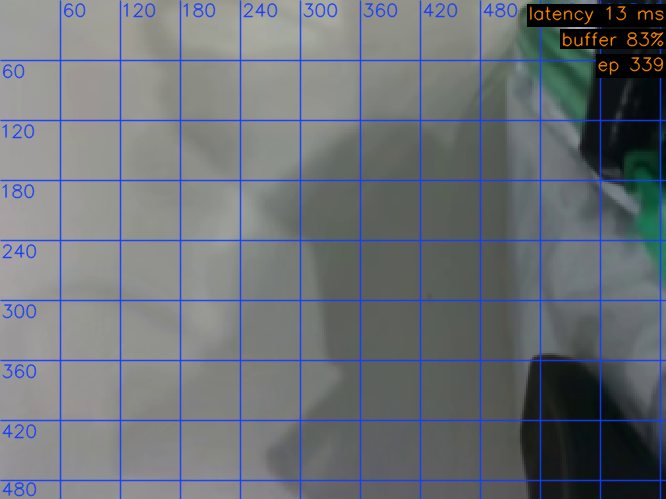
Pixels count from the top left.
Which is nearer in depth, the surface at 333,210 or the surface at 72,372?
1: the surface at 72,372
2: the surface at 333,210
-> 1
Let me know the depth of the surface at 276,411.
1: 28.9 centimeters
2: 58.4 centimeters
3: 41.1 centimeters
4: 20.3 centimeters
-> 4
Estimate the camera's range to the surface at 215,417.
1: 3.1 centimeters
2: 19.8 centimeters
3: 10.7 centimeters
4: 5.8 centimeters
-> 2
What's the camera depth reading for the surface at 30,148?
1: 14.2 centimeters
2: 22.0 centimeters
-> 2
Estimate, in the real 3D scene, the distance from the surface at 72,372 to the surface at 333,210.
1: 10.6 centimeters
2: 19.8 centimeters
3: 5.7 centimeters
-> 1
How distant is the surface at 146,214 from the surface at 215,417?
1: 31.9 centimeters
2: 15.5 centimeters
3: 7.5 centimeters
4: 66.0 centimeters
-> 3
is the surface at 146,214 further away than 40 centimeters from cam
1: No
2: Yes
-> 1
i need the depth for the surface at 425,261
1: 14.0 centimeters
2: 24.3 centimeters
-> 2
